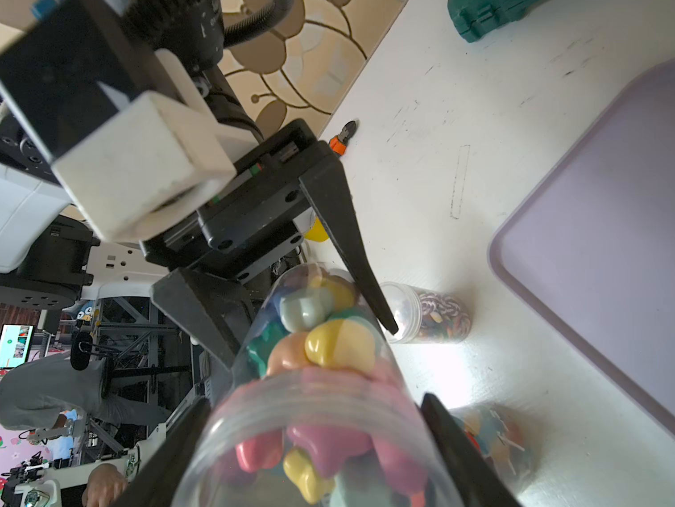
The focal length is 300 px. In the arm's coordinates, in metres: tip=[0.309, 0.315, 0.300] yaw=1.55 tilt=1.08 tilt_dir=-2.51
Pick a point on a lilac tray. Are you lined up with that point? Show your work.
Lilac tray: at (610, 249)
Where the gripper would land if it went straight down: (544, 374)
Gap right in the picture ≈ 0.065 m
Gap up in the picture ≈ 0.096 m
Picture right, in the arm's axes = (cos(yaw), sin(yaw)) = (cos(1.55), sin(1.55)) = (0.021, 1.000)
Picture up, in the arm's axes = (-sin(yaw), cos(yaw)) = (-1.000, 0.021)
Move = gap right × picture right + gap up × picture up = 0.065 × (0.021, 1.000) + 0.096 × (-1.000, 0.021) = (-0.095, 0.067) m
New position = tip + move = (0.309, 0.315) + (-0.095, 0.067) = (0.214, 0.382) m
Distance to move = √((-0.095)² + 0.067²) = 0.116 m
Lined up (within 0.02 m)? 0.116 ≥ 0.02, so no
